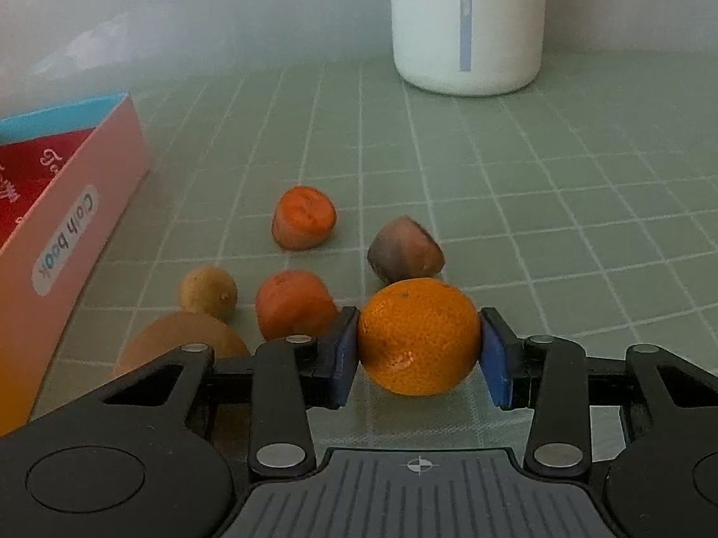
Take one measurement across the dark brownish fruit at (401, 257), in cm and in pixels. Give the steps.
Real size ≈ 2.9 cm
Endpoints: (376, 276), (432, 236)
Apparent size = √((432 − 376)² + (276 − 236)²) = 69 px
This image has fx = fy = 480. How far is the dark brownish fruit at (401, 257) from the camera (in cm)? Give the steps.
Distance from the camera = focal length × real size / apparent size = 480 × 2.9 / 69 = 20.2 cm
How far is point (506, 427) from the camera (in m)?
0.153
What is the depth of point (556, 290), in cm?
20.6
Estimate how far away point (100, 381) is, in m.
0.160
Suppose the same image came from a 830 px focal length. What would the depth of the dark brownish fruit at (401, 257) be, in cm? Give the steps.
Distance from the camera = focal length × real size / apparent size = 830 × 2.9 / 69 = 34.9 cm
